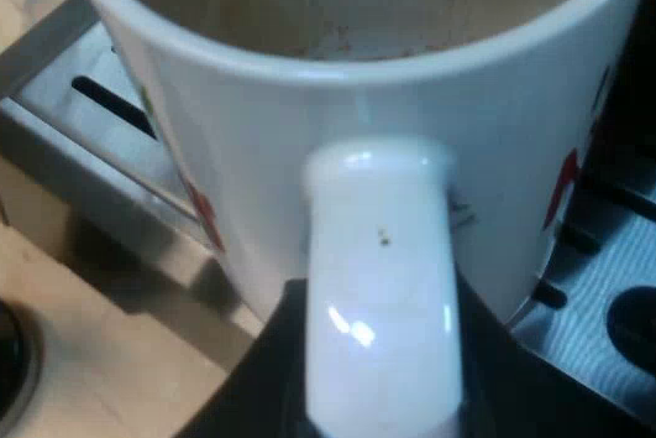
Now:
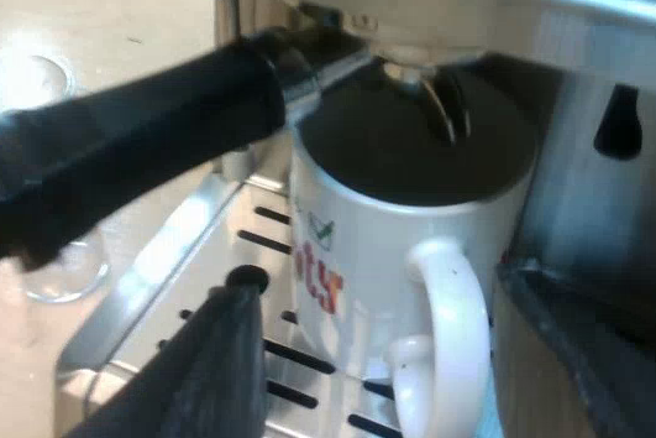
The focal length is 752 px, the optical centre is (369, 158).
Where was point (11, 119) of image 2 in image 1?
out of view
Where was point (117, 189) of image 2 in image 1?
out of view
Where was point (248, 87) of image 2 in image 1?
out of view
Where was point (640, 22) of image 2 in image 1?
out of view
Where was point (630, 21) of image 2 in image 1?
out of view
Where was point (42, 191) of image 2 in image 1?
out of view
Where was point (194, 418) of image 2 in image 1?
on the gripper
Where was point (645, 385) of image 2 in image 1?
on the gripper
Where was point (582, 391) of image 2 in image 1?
on the gripper
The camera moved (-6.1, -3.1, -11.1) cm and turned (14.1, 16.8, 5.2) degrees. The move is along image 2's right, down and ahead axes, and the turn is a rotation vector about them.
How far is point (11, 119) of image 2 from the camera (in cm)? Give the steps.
Same point in image 1: out of view, so can't triangulate
Depth ~ 16.5 cm
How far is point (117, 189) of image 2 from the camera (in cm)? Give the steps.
Same point in image 1: out of view, so can't triangulate
Depth ~ 16.9 cm
